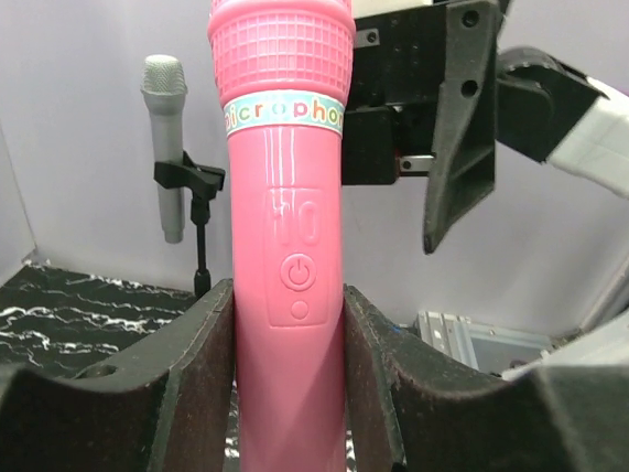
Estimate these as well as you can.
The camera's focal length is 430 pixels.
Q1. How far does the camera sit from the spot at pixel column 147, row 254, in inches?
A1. Measured from the camera, the spot at pixel column 147, row 254 is 31.0 in away.

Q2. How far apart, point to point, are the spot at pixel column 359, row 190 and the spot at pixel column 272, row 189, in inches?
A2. Measured in 3D, the distance from the spot at pixel column 359, row 190 to the spot at pixel column 272, row 189 is 22.4 in.

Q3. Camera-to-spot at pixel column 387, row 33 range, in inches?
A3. The camera sees the spot at pixel column 387, row 33 at a depth of 9.5 in.

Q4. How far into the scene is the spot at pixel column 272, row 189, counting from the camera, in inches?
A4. The spot at pixel column 272, row 189 lies at roughly 4.6 in from the camera.

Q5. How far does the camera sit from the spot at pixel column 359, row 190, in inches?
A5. From where the picture was taken, the spot at pixel column 359, row 190 is about 26.7 in away.

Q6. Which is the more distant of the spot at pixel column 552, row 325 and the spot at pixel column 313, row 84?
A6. Comparing the spot at pixel column 552, row 325 with the spot at pixel column 313, row 84, the object at greater depth is the spot at pixel column 552, row 325.

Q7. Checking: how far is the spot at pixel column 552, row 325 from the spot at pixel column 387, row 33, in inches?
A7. Going straight from the spot at pixel column 552, row 325 to the spot at pixel column 387, row 33 covers 29.1 in.

